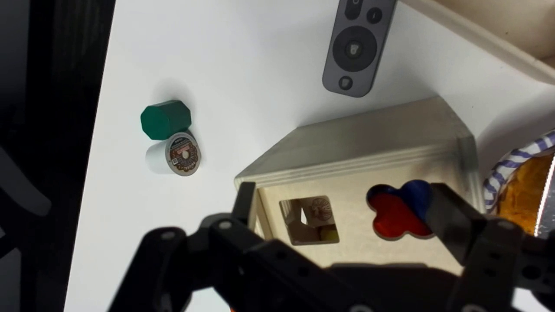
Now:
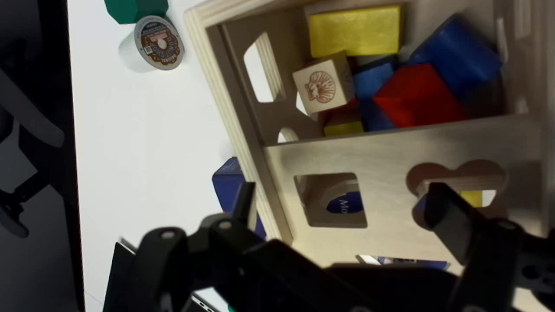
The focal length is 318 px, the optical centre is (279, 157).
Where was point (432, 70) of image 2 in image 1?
[402, 202]
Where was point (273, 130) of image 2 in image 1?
hidden
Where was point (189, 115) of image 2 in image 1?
[198, 207]
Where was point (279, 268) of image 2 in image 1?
on the gripper
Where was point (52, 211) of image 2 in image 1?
[6, 273]
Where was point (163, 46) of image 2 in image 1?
[186, 156]
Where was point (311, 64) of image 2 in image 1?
hidden
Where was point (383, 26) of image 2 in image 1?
hidden
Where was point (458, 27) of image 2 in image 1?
hidden
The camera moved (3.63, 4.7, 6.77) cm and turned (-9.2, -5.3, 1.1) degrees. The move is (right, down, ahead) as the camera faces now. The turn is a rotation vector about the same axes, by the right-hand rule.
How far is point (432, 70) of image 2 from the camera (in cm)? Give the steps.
Match in image 1: (402, 202)
Lens distortion: small
Corrected for the turn = (402, 202) rotated by (9.2, 5.3, -1.1) degrees = (436, 149)
Shift in y = 149 − 70 = 79 px
Pixels from centre = 149 − 157 = -8 px
Depth = (focal length × move down − pixels from centre × move ahead) ÷ shift = (318 × 4.7 − (-8) × 6.77) ÷ 79 = (1494.6 − (-54.16)) ÷ 79 = 1548.76 ÷ 79 = 19.6 cm
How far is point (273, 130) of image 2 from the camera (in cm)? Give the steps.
Match in image 1: hidden, so can't triangulate
Depth ≈ 19.1 cm
